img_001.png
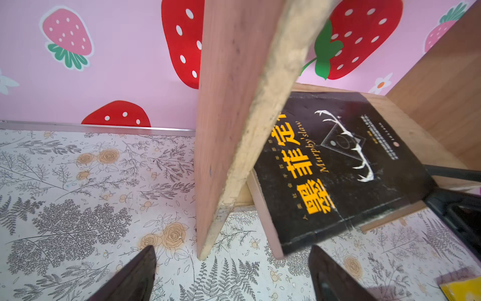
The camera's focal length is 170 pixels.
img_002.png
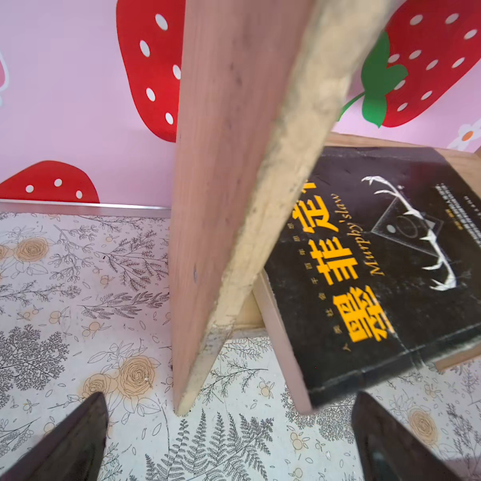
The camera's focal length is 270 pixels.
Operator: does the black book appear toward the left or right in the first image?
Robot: Right.
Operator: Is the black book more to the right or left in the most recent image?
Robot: Right.
